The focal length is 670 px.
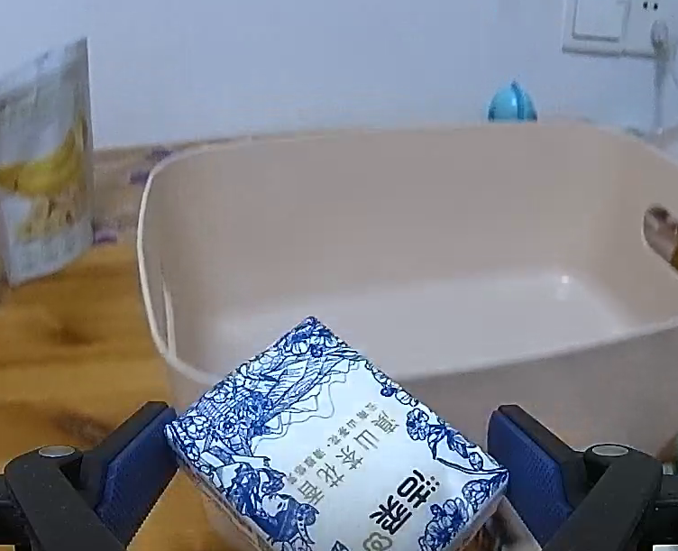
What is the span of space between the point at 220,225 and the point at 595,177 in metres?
0.242

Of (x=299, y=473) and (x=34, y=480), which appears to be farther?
(x=299, y=473)

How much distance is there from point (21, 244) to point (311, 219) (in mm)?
216

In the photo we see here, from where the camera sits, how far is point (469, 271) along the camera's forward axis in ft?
1.464

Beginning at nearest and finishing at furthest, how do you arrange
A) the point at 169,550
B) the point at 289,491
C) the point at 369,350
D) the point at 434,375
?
the point at 289,491
the point at 434,375
the point at 169,550
the point at 369,350

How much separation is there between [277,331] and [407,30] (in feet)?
1.324

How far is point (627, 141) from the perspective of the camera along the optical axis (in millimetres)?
396

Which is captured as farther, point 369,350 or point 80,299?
point 80,299

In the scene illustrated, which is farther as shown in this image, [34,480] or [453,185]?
[453,185]

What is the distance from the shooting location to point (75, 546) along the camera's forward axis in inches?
2.87

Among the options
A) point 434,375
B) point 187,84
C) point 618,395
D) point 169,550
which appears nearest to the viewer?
point 434,375

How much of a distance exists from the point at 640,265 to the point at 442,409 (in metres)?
0.245

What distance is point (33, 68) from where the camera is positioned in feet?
1.343

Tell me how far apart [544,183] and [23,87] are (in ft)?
1.159

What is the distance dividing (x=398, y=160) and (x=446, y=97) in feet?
1.187

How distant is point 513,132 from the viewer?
0.406 m

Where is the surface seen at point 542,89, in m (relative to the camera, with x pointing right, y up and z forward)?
(0.238, 0.216, 0.743)

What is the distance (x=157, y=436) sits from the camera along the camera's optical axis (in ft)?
0.434

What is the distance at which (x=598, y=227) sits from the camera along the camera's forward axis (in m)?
0.429

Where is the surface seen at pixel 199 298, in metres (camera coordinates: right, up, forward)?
(-0.083, -0.014, 0.396)

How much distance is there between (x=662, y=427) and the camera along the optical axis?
0.279 metres

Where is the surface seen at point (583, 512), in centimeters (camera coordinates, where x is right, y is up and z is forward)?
(3.3, -3.2, 8.3)

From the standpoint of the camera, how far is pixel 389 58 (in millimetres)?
684
